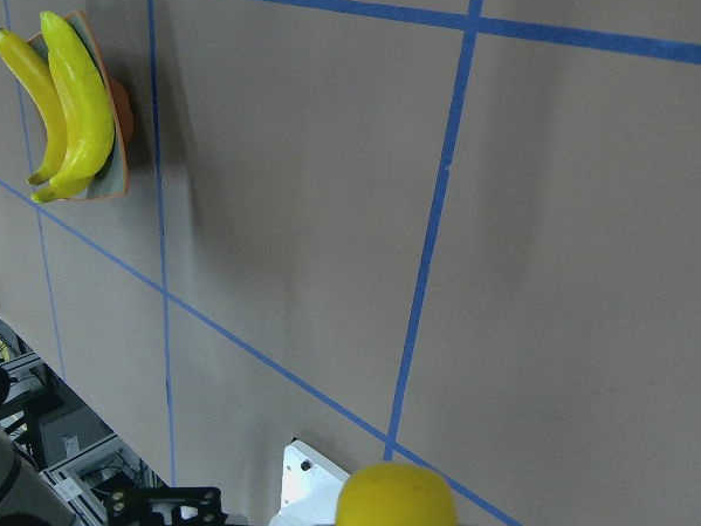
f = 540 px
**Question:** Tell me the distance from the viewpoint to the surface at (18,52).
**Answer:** approx. 26.2 inches

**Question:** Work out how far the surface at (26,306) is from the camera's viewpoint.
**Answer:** approx. 47.0 inches

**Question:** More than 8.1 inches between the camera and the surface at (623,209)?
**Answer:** yes

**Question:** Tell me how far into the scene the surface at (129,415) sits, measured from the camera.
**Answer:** approx. 38.7 inches

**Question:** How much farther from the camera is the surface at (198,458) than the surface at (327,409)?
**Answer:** approx. 9.6 inches

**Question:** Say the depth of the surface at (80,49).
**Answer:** approx. 23.9 inches

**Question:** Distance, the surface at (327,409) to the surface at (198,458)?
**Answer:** approx. 13.9 inches

